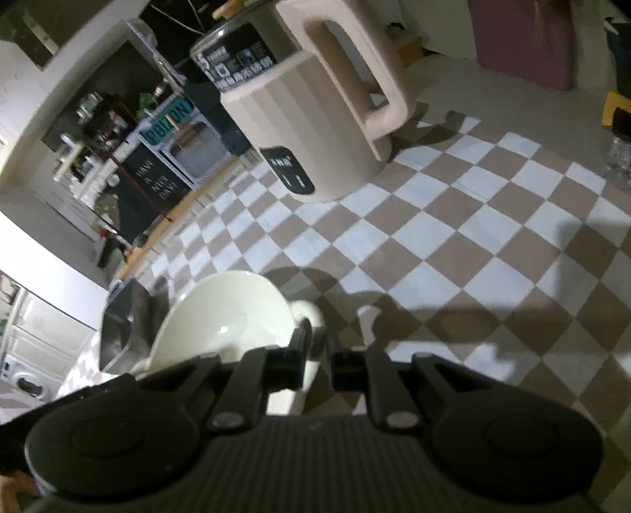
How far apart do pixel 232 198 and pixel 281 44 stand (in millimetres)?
251

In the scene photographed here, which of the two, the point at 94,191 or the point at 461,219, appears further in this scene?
the point at 94,191

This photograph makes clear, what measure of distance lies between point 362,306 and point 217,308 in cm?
11.8

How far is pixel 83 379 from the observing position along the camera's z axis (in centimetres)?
38.7

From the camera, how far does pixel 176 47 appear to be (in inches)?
41.07

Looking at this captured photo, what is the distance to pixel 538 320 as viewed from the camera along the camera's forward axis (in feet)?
0.471

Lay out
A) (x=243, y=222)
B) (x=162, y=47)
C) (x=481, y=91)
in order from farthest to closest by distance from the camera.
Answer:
(x=481, y=91) > (x=162, y=47) > (x=243, y=222)

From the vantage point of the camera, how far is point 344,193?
27.9 centimetres

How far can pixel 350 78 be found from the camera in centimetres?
20.3

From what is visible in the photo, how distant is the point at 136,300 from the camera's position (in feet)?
1.040

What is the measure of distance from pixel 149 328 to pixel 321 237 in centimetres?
24.2

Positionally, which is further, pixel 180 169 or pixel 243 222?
pixel 180 169

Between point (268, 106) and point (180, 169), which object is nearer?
point (268, 106)

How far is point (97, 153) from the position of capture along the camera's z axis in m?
1.269

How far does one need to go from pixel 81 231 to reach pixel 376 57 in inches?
92.17

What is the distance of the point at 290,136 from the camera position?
22.9 cm

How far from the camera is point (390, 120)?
212 mm

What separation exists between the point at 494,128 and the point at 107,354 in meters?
0.539

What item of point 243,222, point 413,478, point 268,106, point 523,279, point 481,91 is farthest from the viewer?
point 481,91

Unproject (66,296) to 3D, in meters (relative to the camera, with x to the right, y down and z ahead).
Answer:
(-1.745, 0.176, 1.481)

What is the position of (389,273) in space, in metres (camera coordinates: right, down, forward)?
(0.054, 0.001, 0.217)

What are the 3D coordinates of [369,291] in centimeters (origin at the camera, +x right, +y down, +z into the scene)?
(3.9, 1.5, 21.7)

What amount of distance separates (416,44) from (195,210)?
6.775 feet
